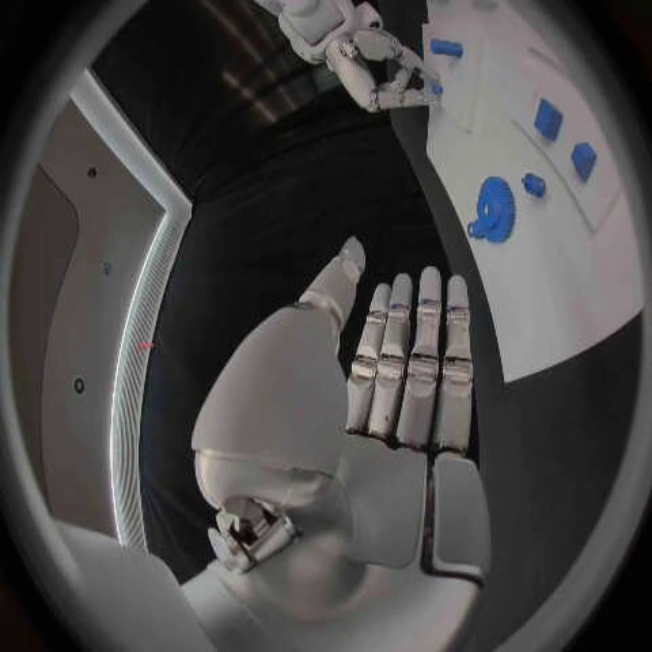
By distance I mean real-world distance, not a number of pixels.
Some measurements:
Point [257, 156] and point [247, 185] are 8.3 inches apart.
Along the camera's viewing axis, point [209, 175] is 47.4 inches out.
The range from the camera to point [284, 279] is 30.6 inches.
Point [334, 205] lies at roughly 31.8 inches from the camera.
The estimated depth of point [182, 405] from the camera is 30.6 inches.
Along the camera's viewing axis, point [247, 185] is 43.8 inches out.
